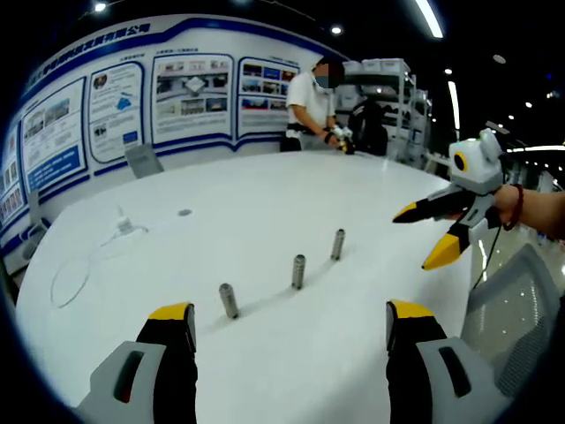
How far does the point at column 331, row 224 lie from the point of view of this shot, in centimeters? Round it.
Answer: 42 cm
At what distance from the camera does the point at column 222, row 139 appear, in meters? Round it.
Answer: 2.00 m
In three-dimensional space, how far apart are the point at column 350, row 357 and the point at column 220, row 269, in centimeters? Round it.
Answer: 23 cm
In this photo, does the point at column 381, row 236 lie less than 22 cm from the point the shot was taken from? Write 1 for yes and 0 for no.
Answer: 0
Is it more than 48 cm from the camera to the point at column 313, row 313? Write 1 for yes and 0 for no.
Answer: 0
